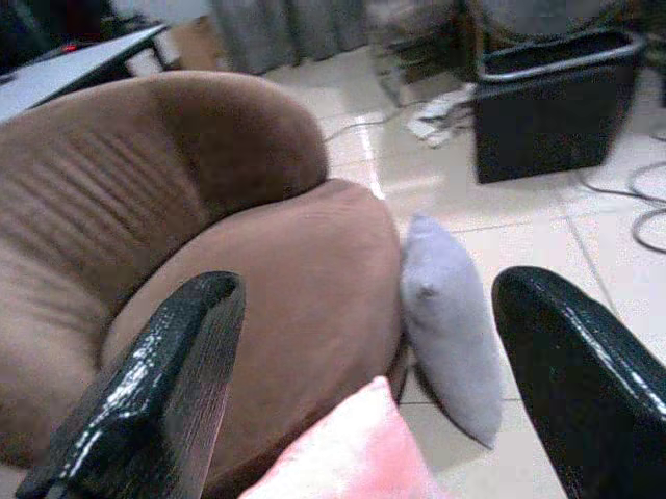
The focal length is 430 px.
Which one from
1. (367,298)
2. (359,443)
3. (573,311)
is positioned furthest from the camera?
(367,298)

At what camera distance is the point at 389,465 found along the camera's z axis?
0.548 m

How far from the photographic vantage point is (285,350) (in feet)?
2.054

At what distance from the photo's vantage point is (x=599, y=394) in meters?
0.066

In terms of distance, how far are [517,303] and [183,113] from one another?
952mm

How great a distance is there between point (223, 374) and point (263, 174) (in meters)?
0.902

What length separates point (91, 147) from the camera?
0.861 m

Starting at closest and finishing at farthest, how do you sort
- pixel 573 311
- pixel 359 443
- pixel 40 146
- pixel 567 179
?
1. pixel 573 311
2. pixel 359 443
3. pixel 40 146
4. pixel 567 179

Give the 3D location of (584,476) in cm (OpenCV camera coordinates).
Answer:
(4.2, 3.8, 7.1)

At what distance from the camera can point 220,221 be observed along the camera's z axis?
1.004 m

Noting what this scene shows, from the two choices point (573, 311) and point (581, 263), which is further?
point (581, 263)

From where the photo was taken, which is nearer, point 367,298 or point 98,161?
point 367,298

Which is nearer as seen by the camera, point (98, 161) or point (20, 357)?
point (20, 357)

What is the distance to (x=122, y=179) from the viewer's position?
2.878 feet

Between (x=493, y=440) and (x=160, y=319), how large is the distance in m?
0.879

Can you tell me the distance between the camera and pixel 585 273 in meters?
1.031

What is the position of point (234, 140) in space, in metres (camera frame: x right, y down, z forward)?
(-0.212, -0.235, 0.926)

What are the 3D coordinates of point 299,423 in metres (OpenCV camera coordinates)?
(-0.045, 0.236, 0.579)

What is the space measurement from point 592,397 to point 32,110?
104.7cm

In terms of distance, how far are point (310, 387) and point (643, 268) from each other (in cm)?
86.8

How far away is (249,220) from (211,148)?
0.177 metres

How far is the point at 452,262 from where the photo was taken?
0.701 m

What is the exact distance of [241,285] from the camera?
0.099 m
